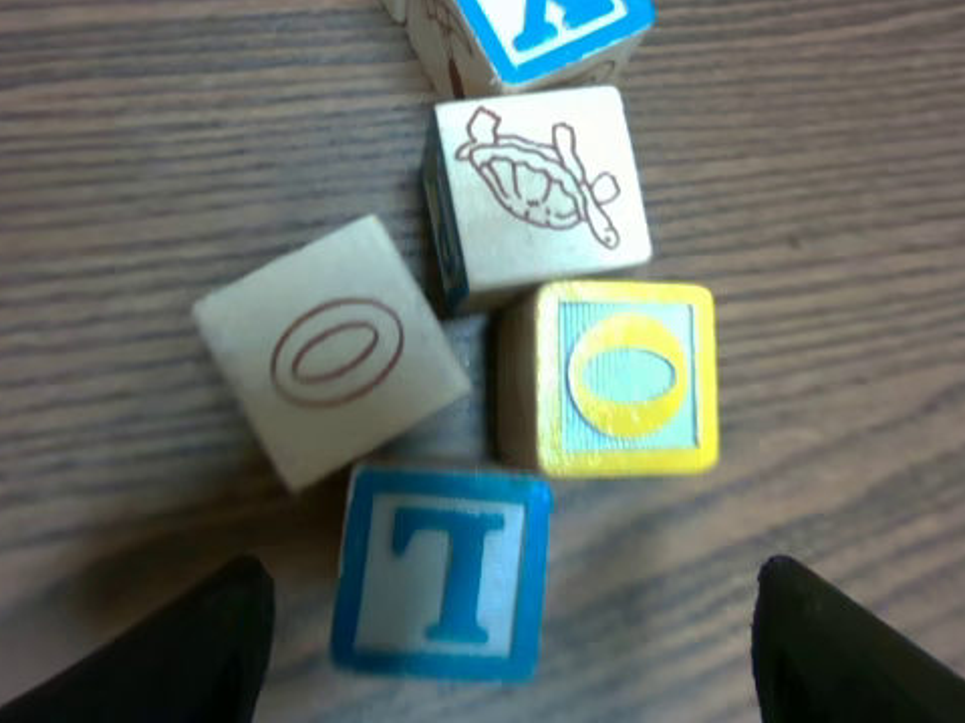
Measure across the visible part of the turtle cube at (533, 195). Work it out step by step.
Physical size ≈ 2.8 cm
Endpoints: (515, 98), (550, 278)
Size in pixels = √((550 − 515)² + (278 − 98)²) = 183 px
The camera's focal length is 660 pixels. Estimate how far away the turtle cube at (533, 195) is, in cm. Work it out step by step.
Distance = focal length × physical size ÷ size in pixels = 660 × 2.8 ÷ 183 = 10.1 cm
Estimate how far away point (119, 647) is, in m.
0.07
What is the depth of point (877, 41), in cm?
15.0
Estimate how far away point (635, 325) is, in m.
0.10
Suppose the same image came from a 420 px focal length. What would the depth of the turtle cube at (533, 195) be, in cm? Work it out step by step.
Distance = focal length × physical size ÷ size in pixels = 420 × 2.8 ÷ 183 = 6.4 cm
